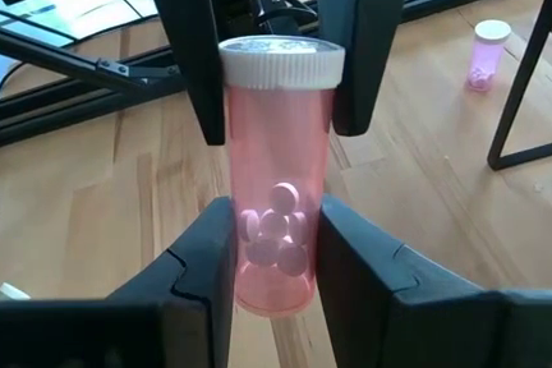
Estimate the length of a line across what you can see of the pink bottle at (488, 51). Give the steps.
True size ~ 6.4 cm
Opposite edges: (482, 90), (494, 21)
Size in pixels = sqrt((494 - 482)**2 + (90 - 21)**2) = 70 px
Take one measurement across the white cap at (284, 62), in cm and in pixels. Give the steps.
True size ~ 2.5 cm
Opposite edges: (222, 62), (343, 62)
Size in pixels = 343 - 222 = 121 px
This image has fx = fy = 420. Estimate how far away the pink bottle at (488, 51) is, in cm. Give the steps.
Distance = focal length * true size / size in pixels = 420 * 6.4 / 70 = 38.4 cm
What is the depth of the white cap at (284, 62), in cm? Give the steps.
Distance = focal length * true size / size in pixels = 420 * 2.5 / 121 = 8.7 cm
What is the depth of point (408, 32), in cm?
46.3
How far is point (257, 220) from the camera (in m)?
0.092
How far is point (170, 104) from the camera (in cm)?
48.2
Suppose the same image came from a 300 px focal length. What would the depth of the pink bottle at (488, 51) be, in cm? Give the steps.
Distance = focal length * true size / size in pixels = 300 * 6.4 / 70 = 27.4 cm
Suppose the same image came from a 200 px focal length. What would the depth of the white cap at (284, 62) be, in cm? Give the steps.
Distance = focal length * true size / size in pixels = 200 * 2.5 / 121 = 4.1 cm
